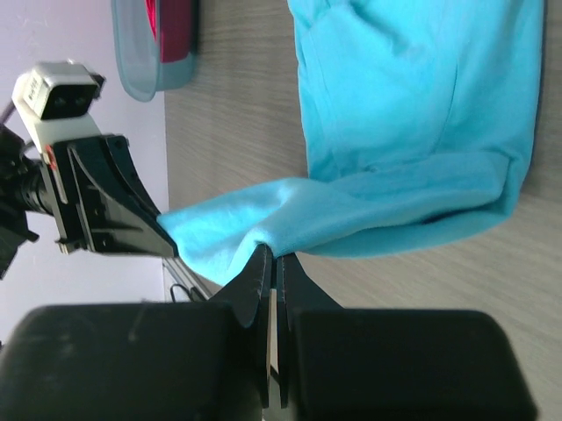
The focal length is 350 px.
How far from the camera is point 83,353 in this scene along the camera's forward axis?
31 mm

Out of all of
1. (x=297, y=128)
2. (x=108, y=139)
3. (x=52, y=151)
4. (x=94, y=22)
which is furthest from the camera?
(x=94, y=22)

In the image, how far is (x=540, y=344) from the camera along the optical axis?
0.227m

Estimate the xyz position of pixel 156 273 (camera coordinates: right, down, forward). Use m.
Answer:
(-0.346, 0.174, 0.945)

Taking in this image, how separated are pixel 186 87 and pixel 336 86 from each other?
0.392 meters

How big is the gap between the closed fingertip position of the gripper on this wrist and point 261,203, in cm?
11.6

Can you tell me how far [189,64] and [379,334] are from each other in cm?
61.4

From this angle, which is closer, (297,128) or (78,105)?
(78,105)

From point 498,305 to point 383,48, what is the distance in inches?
8.34

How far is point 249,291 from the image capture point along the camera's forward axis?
0.294 ft

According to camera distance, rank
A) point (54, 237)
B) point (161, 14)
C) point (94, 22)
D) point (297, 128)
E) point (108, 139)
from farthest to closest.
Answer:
point (54, 237)
point (94, 22)
point (161, 14)
point (297, 128)
point (108, 139)

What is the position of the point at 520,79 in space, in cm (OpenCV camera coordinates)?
(14.5, -8.0, 20.8)

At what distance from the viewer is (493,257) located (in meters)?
0.242

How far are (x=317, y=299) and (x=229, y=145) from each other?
466mm

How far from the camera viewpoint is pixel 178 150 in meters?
0.703

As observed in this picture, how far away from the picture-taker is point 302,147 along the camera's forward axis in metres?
0.390

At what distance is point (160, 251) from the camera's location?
0.289 meters

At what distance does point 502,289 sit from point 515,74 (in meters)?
0.144

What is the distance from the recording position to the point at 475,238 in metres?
0.250

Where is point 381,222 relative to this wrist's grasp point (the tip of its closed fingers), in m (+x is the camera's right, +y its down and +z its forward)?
(0.055, -0.012, 0.032)

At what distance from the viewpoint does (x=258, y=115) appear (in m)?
0.450

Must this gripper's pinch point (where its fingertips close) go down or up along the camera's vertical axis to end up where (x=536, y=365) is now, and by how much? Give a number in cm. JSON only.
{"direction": "down", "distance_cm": 8.8}

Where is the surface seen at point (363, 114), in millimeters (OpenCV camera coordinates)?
(71, -84, 300)

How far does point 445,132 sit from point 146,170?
27.76 inches

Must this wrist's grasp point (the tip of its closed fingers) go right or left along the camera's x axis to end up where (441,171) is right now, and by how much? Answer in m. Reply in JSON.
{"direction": "right", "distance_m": 0.110}

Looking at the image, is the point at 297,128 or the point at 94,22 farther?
the point at 94,22

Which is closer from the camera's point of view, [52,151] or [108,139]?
[52,151]
